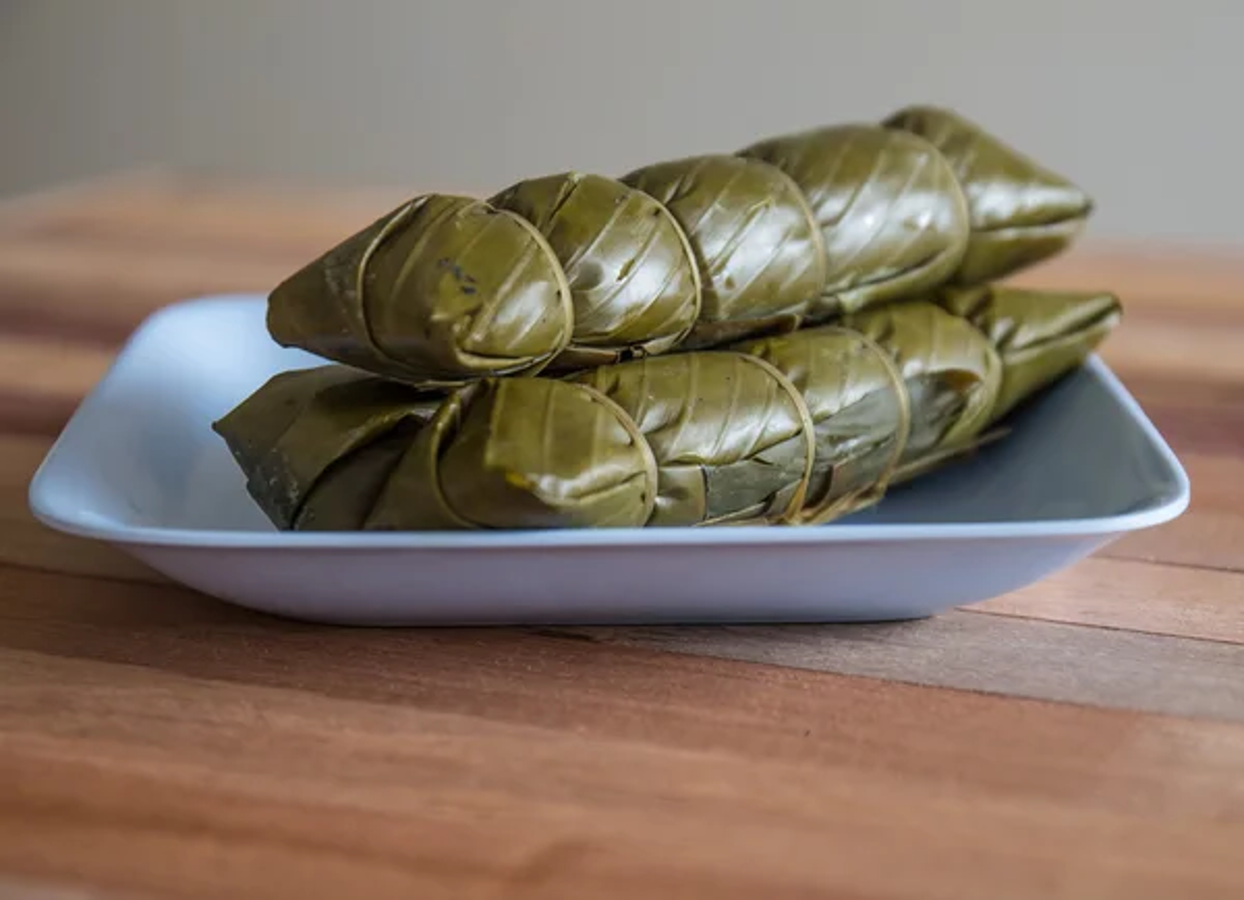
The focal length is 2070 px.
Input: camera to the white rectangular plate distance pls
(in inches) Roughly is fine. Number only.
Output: 15
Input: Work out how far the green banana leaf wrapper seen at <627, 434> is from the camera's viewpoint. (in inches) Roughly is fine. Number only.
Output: 15
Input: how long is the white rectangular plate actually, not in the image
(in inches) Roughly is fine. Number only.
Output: 8
